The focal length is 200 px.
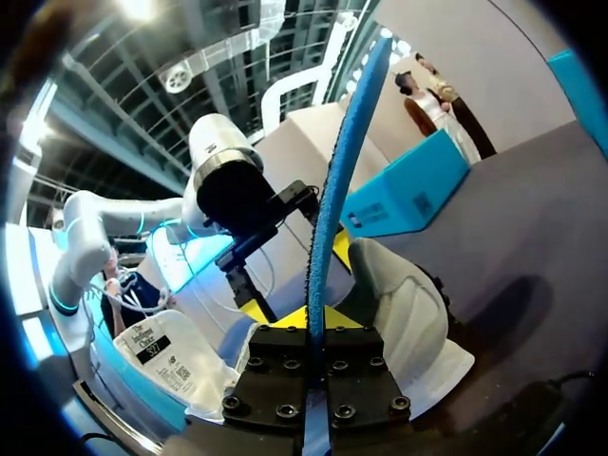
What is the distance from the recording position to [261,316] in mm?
180

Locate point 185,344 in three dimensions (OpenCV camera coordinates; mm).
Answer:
(-104, 87, 115)

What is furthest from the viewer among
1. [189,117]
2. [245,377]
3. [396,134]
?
[189,117]

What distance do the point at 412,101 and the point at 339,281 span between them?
209.2cm

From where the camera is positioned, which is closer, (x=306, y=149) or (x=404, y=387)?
(x=404, y=387)

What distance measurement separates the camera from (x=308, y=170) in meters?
1.761

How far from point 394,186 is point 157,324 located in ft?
1.348

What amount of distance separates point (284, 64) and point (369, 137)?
147.42 inches

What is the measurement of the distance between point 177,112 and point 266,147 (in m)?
3.533

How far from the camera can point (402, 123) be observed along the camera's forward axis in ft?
5.961

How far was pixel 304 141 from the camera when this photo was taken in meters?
1.688

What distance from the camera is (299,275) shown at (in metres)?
0.819

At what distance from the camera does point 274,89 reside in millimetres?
3925

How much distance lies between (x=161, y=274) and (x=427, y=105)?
10.386 feet

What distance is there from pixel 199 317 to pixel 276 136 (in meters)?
1.966

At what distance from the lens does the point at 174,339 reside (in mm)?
112

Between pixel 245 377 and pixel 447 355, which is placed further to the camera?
pixel 447 355

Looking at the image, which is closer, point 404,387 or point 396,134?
point 404,387

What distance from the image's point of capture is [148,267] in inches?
63.12

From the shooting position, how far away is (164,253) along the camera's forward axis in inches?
60.26

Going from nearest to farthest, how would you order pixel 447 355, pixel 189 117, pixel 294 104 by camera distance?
pixel 447 355 → pixel 189 117 → pixel 294 104

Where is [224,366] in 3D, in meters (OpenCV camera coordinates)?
(-0.071, 0.101, 0.116)

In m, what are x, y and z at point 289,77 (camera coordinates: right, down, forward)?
(-0.681, -3.815, 3.750)
